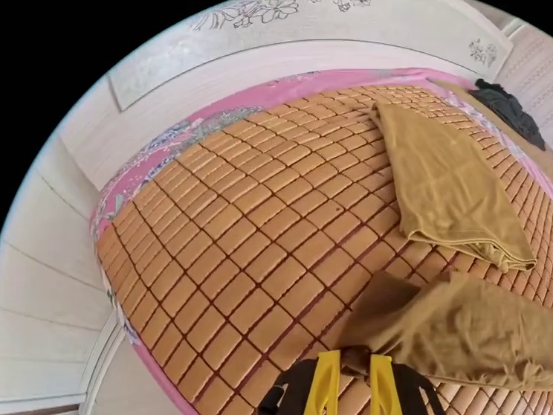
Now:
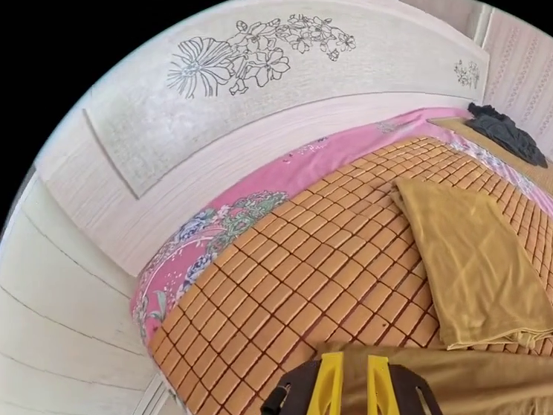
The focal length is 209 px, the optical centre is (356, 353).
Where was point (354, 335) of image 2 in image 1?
[302, 213]
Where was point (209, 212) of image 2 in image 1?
[184, 124]
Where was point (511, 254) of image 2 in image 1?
[489, 187]
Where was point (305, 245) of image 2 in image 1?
[270, 141]
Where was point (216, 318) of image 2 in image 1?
[164, 204]
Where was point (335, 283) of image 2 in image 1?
[292, 170]
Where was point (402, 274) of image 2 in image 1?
[367, 172]
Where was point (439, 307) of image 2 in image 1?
[402, 198]
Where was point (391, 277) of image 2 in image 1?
[354, 172]
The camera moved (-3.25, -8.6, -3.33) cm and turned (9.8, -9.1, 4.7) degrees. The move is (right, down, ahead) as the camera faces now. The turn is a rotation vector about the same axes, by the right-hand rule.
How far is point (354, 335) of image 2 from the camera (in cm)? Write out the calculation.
Match in image 1: (302, 213)
Lens distortion: too large to triangulate
Depth by eye ≈ 25.0 cm
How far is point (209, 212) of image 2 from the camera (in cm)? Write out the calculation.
Match in image 1: (184, 124)
Lens distortion: too large to triangulate
Depth by eye ≈ 29.4 cm
